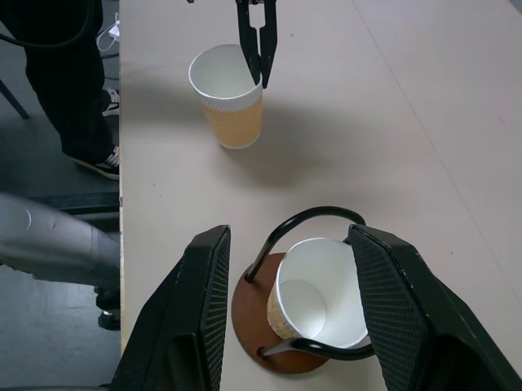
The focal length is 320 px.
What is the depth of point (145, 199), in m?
0.333
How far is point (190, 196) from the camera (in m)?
0.340
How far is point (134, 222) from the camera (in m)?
0.320
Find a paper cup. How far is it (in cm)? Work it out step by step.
Pixel: (220, 76)
Edges: (210, 48), (253, 142)
Size in the image = sqrt((253 - 210)^2 + (142 - 48)^2) = 103 px
Physical size: about 10.8 cm
Distance from the camera = focal length * physical size / size in the image = 320 * 10.8 / 103 = 33.6 cm
